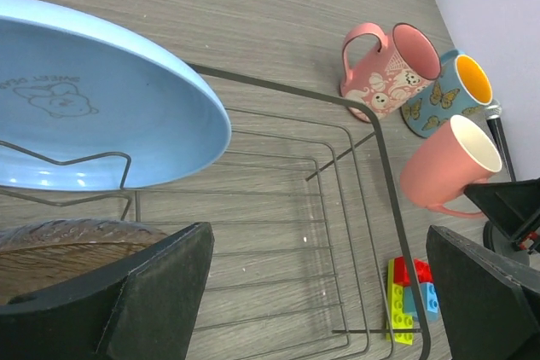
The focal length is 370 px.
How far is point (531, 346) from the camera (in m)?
0.075
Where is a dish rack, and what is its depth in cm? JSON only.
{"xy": [341, 345], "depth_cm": 39.0}
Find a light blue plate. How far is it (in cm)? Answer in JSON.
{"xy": [79, 92], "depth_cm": 22.0}
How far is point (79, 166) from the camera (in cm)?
28.2
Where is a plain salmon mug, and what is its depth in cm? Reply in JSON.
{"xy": [454, 162], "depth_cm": 40.6}
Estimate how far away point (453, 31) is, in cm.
85.3
